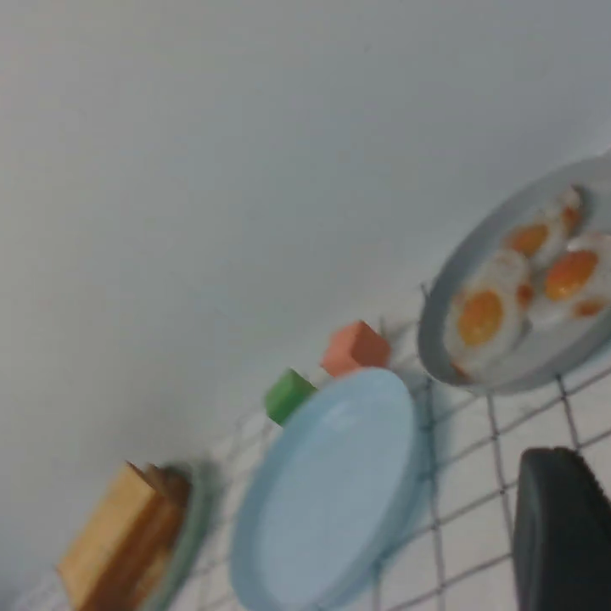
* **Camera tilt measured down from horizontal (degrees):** 20 degrees
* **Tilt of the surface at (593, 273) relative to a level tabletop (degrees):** 7 degrees
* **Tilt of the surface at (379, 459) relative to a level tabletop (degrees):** 1 degree
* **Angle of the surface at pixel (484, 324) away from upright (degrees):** 72 degrees
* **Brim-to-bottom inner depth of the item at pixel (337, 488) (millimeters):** 16mm
